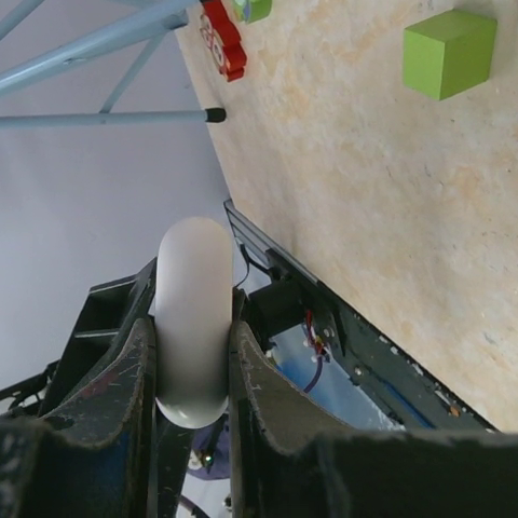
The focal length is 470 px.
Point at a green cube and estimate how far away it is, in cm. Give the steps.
Pixel: (450, 40)
Edges: (404, 48), (490, 61)
Apparent size = √((490 − 404)² + (61 − 48)²) = 87 px
Real size ≈ 3.4 cm
Depth = focal length × real size ÷ apparent size = 470 × 3.4 ÷ 87 = 18.4 cm
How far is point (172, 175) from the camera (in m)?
0.81
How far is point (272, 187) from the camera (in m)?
0.55
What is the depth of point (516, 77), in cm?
18.5
